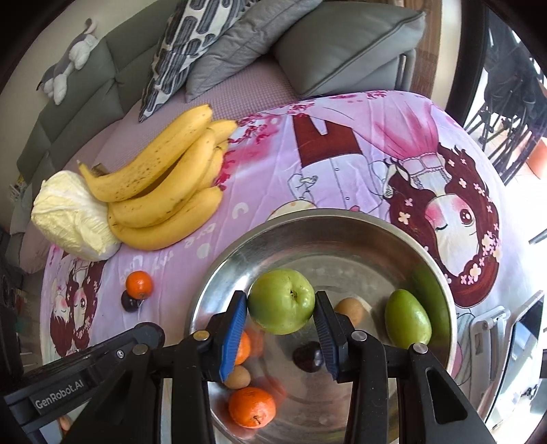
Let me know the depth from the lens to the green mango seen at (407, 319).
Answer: 13.0 centimeters.
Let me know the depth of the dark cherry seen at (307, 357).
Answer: 14.9 centimeters.
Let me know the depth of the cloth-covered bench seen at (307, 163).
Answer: 24.1 centimeters.
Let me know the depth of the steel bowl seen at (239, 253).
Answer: 18.4 centimeters.
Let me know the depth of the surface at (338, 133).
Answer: 25.0 centimeters.
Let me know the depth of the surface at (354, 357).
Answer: 7.0 centimeters.
